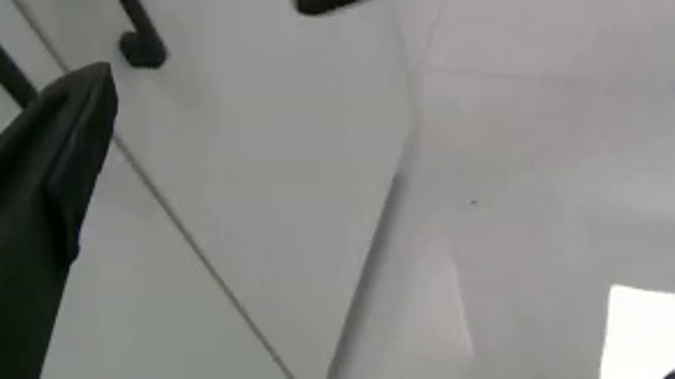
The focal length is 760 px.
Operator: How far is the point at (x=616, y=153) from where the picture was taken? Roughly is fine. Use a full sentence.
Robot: Seen from the camera, the point at (x=616, y=153) lies at a depth of 1012 mm.
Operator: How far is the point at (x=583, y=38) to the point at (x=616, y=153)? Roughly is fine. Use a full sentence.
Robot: The distance from the point at (x=583, y=38) to the point at (x=616, y=153) is 210 mm.
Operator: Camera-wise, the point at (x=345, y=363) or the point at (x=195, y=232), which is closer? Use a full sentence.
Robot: Comparing how far the point at (x=345, y=363) and the point at (x=195, y=232) are from the camera, the nearer is the point at (x=195, y=232).
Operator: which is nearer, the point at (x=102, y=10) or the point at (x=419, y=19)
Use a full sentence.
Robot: Of the point at (x=102, y=10) and the point at (x=419, y=19), the shallower in depth is the point at (x=102, y=10).
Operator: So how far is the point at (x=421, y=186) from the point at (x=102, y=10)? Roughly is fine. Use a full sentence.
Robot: Between the point at (x=421, y=186) and the point at (x=102, y=10), the distance is 670 mm.
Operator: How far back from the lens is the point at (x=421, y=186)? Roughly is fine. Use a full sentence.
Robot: From the viewpoint of this photo, the point at (x=421, y=186) is 1043 mm away.
